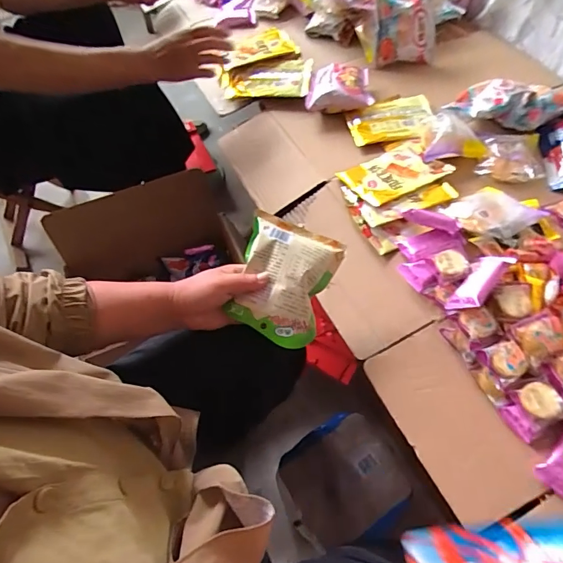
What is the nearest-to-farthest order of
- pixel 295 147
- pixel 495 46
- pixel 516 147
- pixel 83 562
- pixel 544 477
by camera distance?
pixel 83 562 → pixel 544 477 → pixel 516 147 → pixel 295 147 → pixel 495 46

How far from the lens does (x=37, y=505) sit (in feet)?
0.95

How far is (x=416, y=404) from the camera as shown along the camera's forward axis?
20.97 inches

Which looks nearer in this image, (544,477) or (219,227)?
(544,477)

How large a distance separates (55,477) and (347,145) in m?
0.64

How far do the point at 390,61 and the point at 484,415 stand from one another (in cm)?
67.7

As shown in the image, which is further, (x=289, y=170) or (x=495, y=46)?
(x=495, y=46)

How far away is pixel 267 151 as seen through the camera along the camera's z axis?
0.78m

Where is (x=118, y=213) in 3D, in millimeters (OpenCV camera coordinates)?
(-369, -155, 979)

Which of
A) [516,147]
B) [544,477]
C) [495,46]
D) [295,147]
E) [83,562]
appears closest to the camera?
[83,562]

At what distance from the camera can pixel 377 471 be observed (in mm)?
779

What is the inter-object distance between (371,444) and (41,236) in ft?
3.57

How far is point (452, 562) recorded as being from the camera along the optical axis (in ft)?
1.22

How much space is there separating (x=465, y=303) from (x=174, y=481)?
385 mm

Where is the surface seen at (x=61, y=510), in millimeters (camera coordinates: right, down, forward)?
(-154, 160, 302)

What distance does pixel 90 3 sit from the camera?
3.338 ft

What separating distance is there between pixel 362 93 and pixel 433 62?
9.14 inches

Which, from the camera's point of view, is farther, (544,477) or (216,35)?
(216,35)

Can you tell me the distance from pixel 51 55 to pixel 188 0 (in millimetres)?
504

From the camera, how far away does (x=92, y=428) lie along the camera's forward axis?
0.37 metres

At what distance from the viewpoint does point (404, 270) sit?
59.6cm

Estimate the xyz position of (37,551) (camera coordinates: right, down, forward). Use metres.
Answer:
(-0.154, 0.170, 0.272)

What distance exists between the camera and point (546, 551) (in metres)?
0.35
